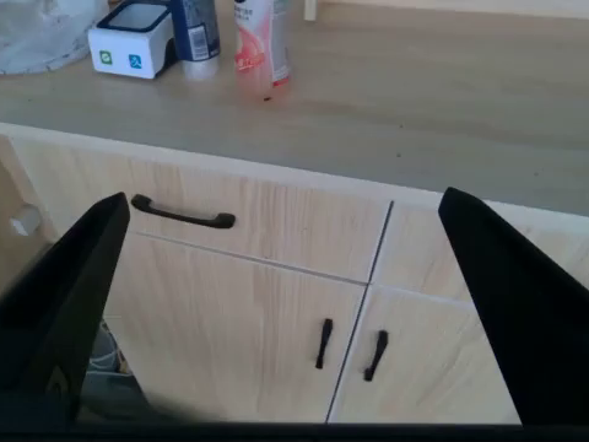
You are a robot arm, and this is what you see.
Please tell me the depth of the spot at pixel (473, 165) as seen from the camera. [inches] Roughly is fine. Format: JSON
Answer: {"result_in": 16}
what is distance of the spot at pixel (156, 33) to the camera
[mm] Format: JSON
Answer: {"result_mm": 482}
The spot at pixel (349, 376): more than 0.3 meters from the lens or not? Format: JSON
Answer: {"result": true}
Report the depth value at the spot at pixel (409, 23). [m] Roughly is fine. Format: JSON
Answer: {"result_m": 0.62}
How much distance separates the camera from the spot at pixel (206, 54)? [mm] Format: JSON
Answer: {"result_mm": 499}
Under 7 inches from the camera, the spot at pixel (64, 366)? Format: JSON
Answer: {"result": true}
